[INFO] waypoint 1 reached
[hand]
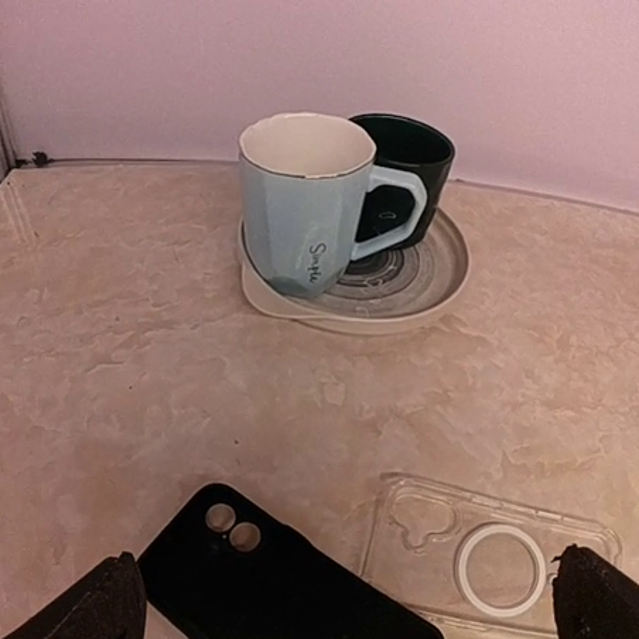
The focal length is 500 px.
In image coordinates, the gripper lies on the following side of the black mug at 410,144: left.
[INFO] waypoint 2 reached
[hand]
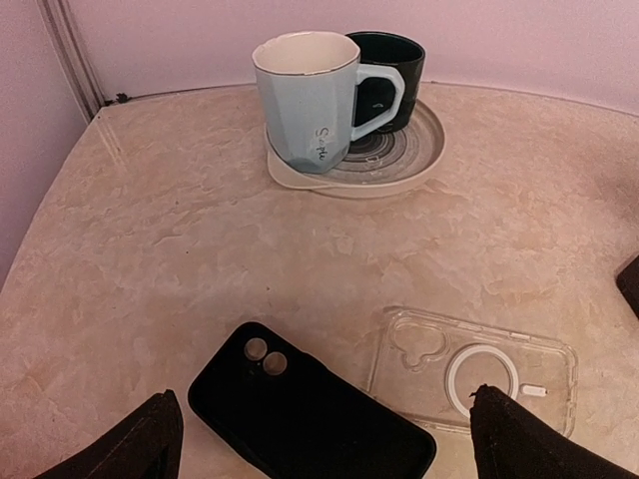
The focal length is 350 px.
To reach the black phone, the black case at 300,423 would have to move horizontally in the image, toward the right.
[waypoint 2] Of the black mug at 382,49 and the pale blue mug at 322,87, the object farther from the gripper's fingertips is the black mug.
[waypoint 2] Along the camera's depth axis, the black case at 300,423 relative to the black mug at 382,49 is closer.
